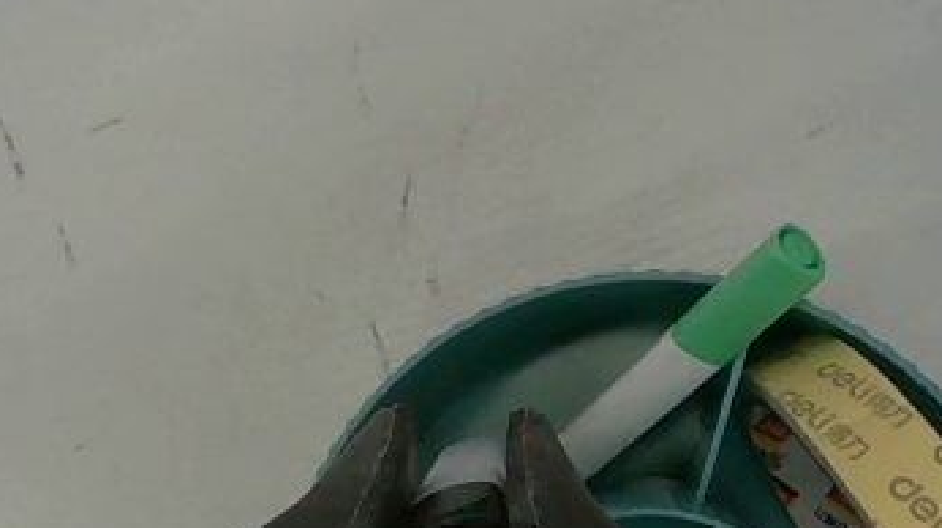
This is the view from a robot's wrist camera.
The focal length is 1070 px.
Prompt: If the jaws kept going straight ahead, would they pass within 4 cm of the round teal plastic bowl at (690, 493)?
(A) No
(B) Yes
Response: A

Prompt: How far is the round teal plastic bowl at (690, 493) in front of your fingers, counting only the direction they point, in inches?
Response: 0.7 in

